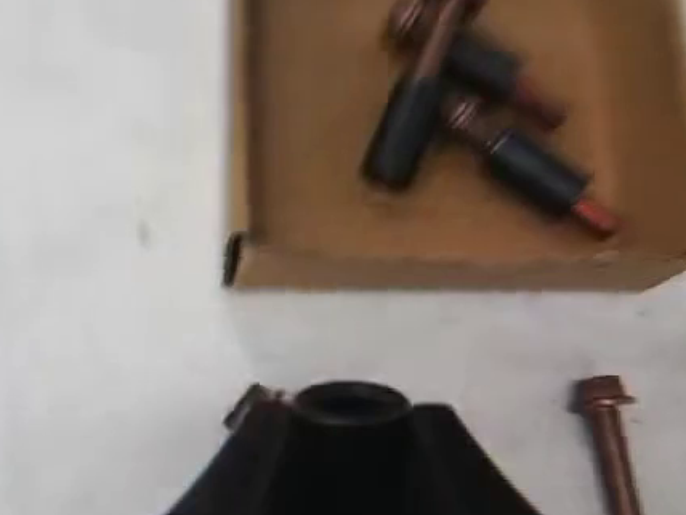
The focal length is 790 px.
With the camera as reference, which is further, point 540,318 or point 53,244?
point 540,318

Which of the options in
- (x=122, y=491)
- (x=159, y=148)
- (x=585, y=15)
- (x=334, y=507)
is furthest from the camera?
(x=585, y=15)

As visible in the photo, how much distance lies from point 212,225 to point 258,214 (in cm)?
1.6

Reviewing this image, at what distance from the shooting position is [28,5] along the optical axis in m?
0.270

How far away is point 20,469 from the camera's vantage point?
224 mm

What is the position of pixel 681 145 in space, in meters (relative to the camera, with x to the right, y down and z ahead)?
(0.111, -0.037, 0.262)

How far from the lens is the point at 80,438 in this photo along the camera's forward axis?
230mm

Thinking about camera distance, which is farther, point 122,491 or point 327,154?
point 327,154

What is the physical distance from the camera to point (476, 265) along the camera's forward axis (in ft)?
0.807

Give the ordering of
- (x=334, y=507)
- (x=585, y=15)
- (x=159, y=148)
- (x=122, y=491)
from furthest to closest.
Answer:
(x=585, y=15), (x=159, y=148), (x=122, y=491), (x=334, y=507)

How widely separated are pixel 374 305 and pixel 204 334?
0.056m

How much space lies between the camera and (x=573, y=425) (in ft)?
0.854

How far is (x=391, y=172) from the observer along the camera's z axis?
262 millimetres

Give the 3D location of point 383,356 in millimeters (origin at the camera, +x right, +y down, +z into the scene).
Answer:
(13, 32, 256)

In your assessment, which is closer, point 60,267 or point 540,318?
point 60,267

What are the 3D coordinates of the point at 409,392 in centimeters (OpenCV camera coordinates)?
(2.1, 4.3, 25.3)

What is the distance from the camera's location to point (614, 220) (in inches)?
10.94

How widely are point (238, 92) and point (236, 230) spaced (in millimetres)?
42

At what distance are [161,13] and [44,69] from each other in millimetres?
45

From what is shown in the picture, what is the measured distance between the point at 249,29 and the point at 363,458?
21.1 centimetres

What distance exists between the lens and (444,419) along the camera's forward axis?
109mm

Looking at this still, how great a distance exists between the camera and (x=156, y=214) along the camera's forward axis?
10.09 inches

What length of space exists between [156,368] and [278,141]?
0.086 m
